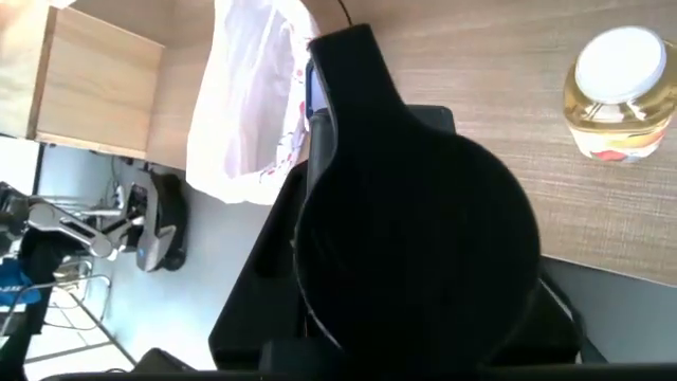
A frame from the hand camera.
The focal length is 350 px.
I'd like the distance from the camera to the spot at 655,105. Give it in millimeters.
201 mm
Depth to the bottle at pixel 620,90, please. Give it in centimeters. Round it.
19 cm
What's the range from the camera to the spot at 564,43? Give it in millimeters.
379 mm
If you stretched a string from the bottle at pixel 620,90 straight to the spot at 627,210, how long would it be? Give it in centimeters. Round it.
19 cm
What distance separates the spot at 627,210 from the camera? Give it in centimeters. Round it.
33 cm
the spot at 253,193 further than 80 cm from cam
nope
